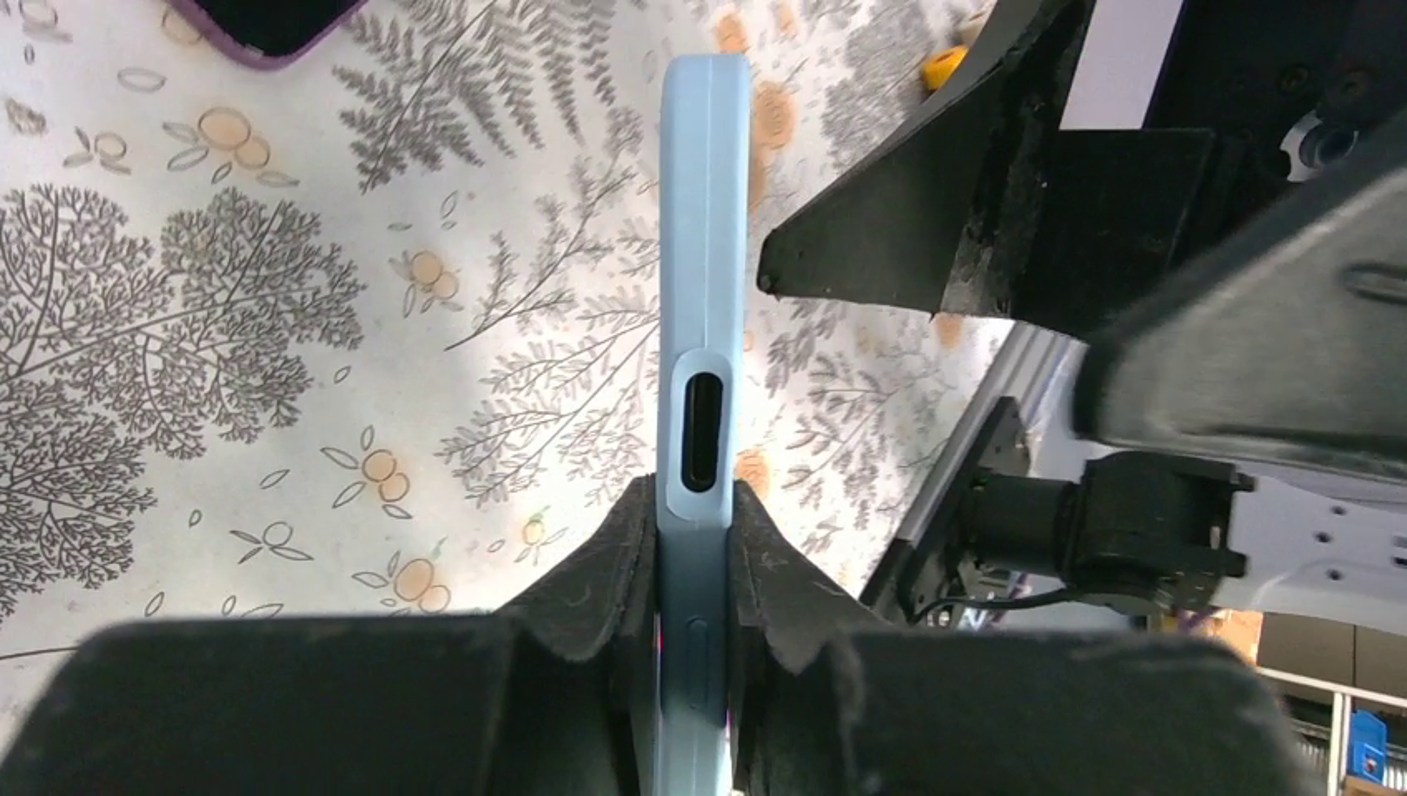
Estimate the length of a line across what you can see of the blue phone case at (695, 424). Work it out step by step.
Real span ≈ 1.2 cm
Endpoints: (657, 424), (738, 426)
Span in the image = sqrt((738 - 657)^2 + (426 - 424)^2) = 81 px
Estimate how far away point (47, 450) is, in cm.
15.6
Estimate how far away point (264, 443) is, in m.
0.187
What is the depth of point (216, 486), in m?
0.179
